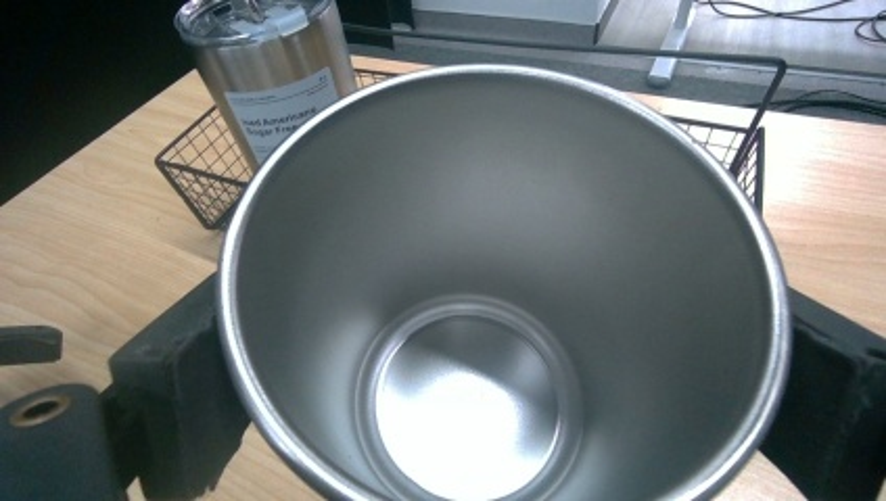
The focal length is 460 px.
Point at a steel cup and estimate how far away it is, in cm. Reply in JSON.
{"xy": [502, 293], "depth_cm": 11.6}
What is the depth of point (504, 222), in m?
0.102
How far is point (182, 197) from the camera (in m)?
0.342
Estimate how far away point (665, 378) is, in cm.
8.2
